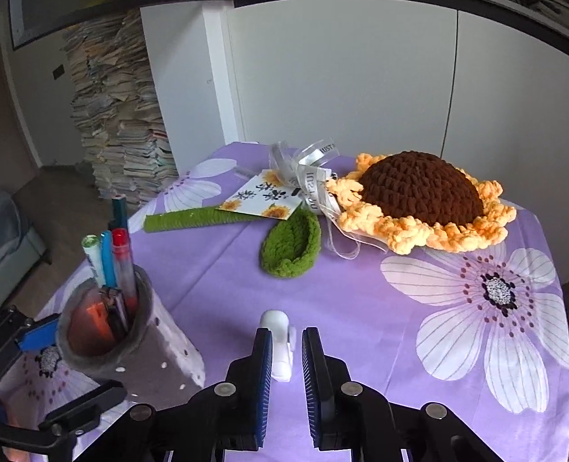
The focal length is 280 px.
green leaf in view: Y.
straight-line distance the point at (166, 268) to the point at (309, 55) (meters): 0.541
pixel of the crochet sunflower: (419, 200)
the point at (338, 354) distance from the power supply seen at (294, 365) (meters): No power supply in this image.
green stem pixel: (185, 220)
